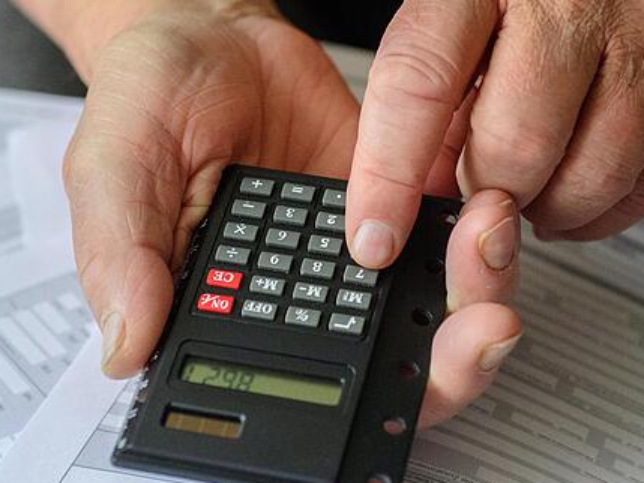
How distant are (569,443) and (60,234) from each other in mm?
294

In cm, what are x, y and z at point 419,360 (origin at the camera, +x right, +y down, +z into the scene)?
(4, 5, 47)

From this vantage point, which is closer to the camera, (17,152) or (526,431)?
(526,431)

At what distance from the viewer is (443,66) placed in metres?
0.48

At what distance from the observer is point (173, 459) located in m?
0.43

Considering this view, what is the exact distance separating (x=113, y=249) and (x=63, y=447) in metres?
0.09

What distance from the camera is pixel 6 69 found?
840 millimetres

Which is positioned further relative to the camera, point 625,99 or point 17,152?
point 17,152

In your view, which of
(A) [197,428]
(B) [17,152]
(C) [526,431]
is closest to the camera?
(A) [197,428]

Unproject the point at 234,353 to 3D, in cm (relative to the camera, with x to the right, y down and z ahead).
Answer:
(-3, 4, 47)

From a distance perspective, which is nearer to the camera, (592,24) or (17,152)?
(592,24)

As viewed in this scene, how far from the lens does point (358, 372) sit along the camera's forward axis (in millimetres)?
464

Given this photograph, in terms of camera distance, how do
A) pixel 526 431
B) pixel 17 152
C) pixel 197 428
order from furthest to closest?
pixel 17 152 → pixel 526 431 → pixel 197 428

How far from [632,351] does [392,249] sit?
175mm

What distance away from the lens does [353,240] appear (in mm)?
496

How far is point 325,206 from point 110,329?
113 mm

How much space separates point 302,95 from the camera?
24.9 inches

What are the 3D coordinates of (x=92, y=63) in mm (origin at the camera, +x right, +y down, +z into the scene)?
(-133, -103, 693)

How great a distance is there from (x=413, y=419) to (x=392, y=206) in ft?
0.29

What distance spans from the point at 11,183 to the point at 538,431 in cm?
34

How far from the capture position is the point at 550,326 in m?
0.61

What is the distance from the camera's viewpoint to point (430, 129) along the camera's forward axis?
478 mm

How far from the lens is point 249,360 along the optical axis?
0.47 metres
